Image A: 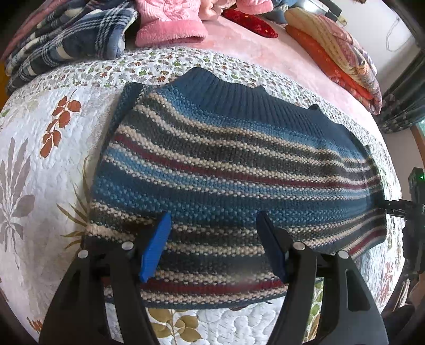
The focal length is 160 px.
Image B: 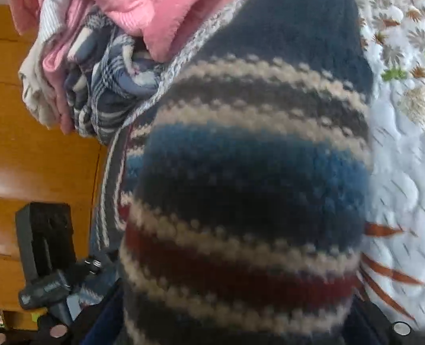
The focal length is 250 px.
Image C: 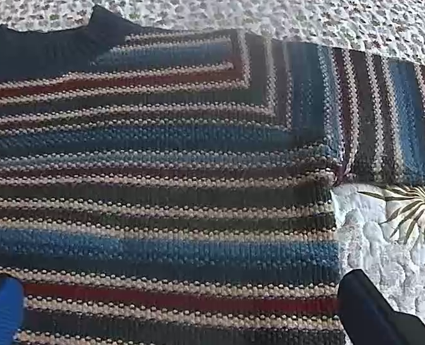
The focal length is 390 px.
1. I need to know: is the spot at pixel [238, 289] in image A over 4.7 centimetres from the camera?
yes
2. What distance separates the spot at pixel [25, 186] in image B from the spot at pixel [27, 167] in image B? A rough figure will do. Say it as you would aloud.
thirteen centimetres
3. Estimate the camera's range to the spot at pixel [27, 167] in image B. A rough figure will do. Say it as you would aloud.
one hundred thirty-one centimetres
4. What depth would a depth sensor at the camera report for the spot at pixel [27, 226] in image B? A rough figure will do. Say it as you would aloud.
twenty centimetres
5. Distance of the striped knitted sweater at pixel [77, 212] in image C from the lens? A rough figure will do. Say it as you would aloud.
twenty-eight centimetres
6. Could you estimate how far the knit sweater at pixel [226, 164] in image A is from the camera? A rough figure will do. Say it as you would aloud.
fifteen centimetres
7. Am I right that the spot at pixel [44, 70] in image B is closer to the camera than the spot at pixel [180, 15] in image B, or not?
no
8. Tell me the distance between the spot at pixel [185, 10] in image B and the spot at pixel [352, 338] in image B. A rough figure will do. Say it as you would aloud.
thirty-three centimetres
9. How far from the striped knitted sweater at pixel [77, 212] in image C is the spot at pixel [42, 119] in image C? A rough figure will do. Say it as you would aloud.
eleven centimetres
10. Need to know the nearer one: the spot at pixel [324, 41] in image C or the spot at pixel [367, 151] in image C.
the spot at pixel [367, 151] in image C
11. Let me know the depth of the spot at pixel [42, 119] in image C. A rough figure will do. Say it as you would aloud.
thirty-three centimetres
